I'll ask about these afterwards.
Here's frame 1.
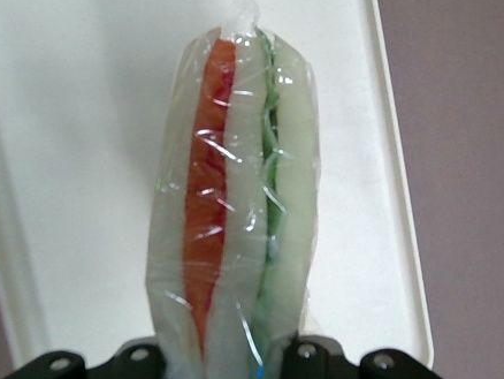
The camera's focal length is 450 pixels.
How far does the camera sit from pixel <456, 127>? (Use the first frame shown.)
11.1 inches
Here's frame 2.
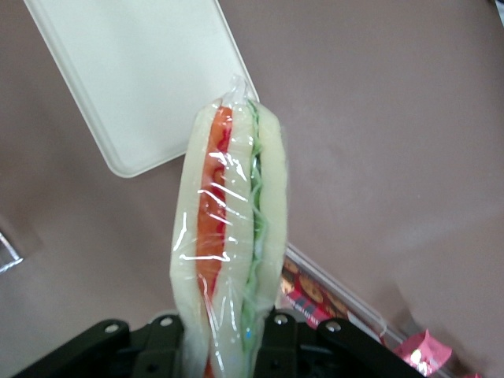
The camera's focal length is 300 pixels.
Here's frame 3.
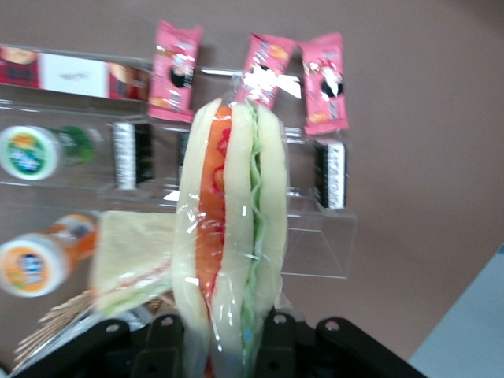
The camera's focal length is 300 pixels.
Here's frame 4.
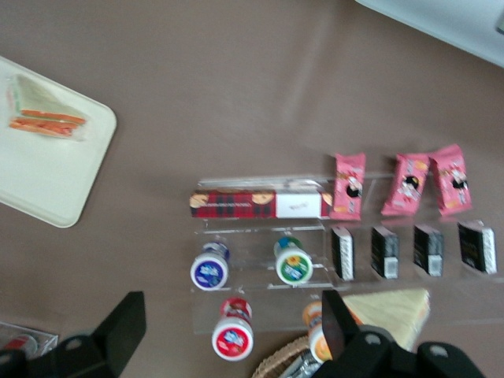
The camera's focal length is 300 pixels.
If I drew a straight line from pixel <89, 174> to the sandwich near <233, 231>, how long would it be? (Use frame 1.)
7.6 inches
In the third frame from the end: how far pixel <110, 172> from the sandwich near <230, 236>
17.4 inches
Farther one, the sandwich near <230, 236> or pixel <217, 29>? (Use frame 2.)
pixel <217, 29>
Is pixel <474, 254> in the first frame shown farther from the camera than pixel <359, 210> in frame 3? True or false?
false
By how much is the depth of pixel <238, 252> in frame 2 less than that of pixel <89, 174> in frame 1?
6.3 inches
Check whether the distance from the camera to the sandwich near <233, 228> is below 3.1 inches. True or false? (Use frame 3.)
false
